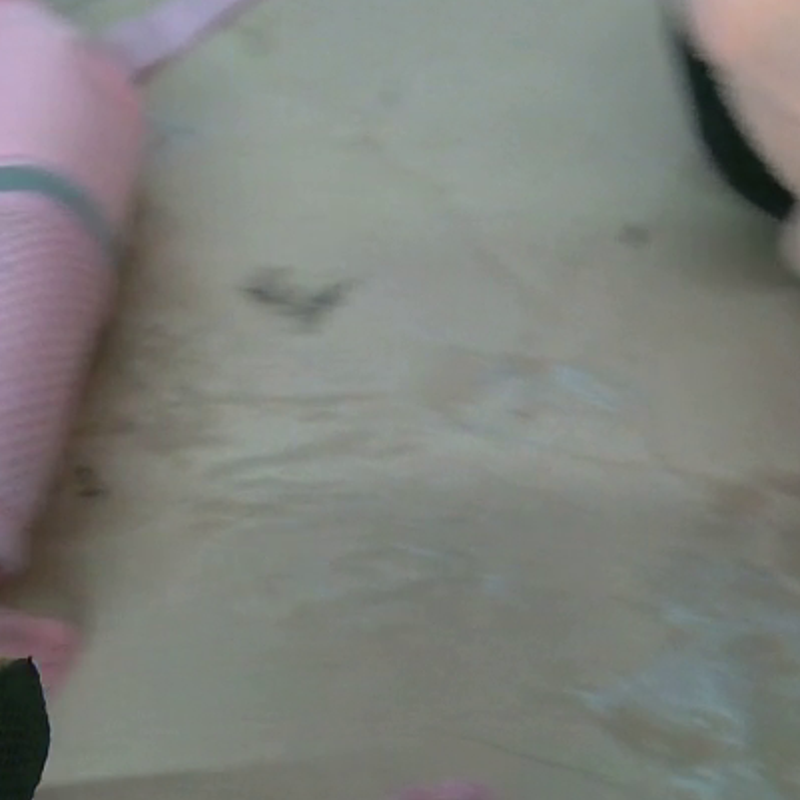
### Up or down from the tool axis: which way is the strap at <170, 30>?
You'd move up.

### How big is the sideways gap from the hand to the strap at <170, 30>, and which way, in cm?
10.0 centimetres to the left.

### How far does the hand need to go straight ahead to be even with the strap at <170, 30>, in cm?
That'd be 26.5 centimetres.

